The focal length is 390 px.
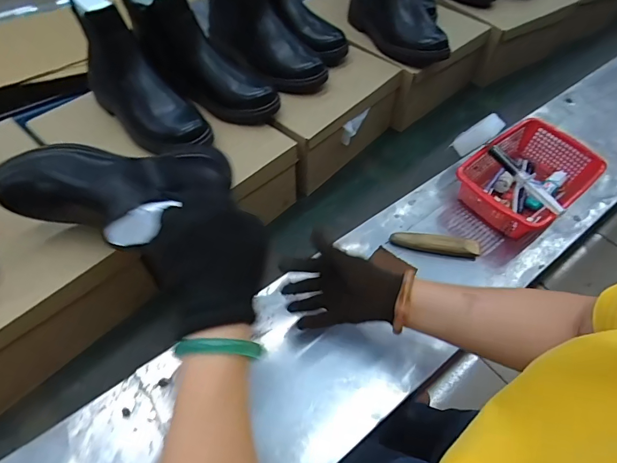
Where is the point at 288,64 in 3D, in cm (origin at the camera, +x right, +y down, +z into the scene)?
(-3.3, -27.3, 64.2)

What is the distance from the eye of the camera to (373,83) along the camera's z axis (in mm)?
697

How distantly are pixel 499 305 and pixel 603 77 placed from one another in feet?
2.519

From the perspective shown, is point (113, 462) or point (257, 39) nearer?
point (113, 462)

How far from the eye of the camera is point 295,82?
632mm

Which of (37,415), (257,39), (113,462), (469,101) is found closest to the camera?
(113,462)

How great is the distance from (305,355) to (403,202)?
301mm

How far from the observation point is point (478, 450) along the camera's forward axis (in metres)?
0.274

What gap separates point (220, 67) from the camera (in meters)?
0.582

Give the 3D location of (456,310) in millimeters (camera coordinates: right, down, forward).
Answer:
(156, 83, 412)

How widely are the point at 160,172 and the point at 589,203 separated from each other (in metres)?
0.690

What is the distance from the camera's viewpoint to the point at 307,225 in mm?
659

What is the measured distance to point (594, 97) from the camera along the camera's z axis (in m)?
0.808

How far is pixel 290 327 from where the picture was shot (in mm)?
531

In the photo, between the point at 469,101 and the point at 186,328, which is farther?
the point at 469,101

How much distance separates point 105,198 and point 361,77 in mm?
481

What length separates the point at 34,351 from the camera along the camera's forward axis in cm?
45.7

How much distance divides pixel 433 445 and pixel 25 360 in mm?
570

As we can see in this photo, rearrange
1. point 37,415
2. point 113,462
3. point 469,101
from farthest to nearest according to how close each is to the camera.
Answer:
point 469,101 → point 37,415 → point 113,462

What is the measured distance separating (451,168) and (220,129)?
0.402 meters

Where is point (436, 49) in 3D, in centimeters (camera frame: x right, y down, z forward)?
(21.7, -30.9, 66.6)

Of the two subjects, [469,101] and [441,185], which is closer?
[441,185]

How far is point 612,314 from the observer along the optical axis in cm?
30.8
